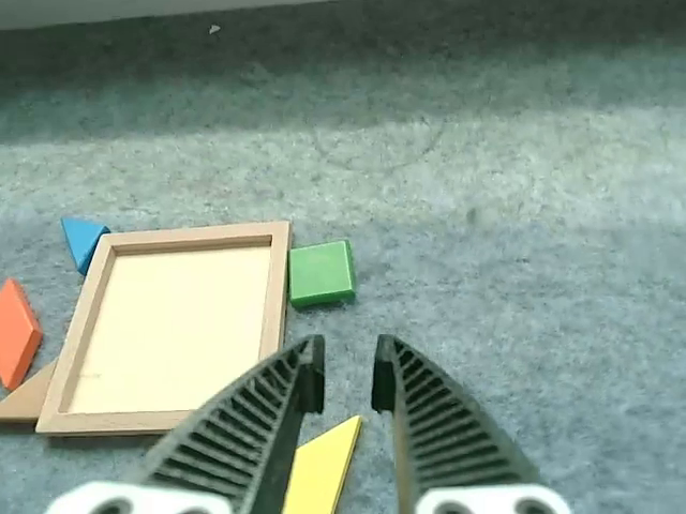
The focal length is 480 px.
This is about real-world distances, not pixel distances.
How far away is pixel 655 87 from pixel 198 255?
0.315 meters

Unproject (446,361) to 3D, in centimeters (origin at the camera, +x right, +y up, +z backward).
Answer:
(4.5, -5.1, -23.8)

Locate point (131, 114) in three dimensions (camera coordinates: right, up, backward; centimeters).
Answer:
(-17.4, 11.2, -37.8)

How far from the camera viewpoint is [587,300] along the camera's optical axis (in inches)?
9.70

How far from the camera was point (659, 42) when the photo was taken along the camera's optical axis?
34.4 cm

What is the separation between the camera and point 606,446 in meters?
0.211

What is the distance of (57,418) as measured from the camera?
0.239m

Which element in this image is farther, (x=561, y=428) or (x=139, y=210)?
(x=139, y=210)

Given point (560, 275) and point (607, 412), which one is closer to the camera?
point (607, 412)

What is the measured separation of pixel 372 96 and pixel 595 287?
0.202m

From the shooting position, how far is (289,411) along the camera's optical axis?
102 millimetres

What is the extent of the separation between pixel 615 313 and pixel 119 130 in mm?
356

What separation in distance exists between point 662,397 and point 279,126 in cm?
28.2

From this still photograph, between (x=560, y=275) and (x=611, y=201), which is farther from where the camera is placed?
(x=611, y=201)

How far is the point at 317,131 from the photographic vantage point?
13.44 inches

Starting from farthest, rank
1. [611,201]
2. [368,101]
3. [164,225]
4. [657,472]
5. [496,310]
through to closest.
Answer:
[368,101] → [164,225] → [611,201] → [496,310] → [657,472]

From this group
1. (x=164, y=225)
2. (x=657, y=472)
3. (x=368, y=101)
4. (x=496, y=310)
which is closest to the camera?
(x=657, y=472)

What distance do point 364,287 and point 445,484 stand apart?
0.622 ft

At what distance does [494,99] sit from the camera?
0.335 m

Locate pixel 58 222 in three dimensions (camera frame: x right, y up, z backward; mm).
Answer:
(-198, 24, -324)

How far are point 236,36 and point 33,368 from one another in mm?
303

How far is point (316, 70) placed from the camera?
1.245 feet

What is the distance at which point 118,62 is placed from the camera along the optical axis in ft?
1.372
